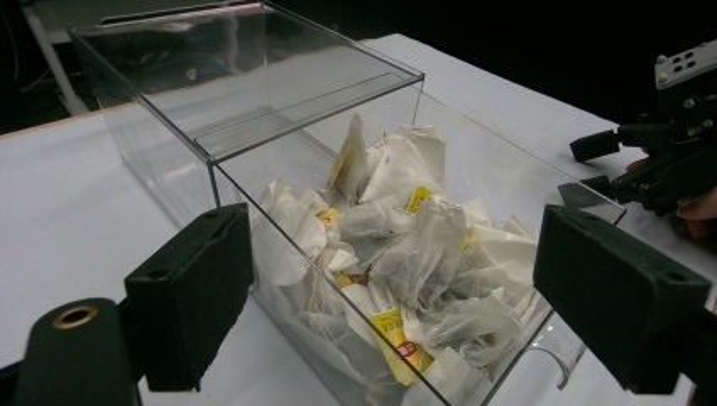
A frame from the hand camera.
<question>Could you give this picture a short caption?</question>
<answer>Tea bags in a clear drawer</answer>
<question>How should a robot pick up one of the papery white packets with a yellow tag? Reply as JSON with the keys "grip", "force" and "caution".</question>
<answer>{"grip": "pinch one packet from the top of the pile", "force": "gentle", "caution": "avoid tearing the thin paper or dragging neighbouring packets along"}</answer>
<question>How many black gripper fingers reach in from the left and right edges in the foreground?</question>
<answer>Two</answer>
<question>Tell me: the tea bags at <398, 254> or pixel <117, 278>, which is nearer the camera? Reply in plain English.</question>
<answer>It's the tea bags at <398, 254>.</answer>
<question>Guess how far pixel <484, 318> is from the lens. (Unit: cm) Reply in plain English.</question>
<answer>Estimated at 16.2 centimetres.</answer>
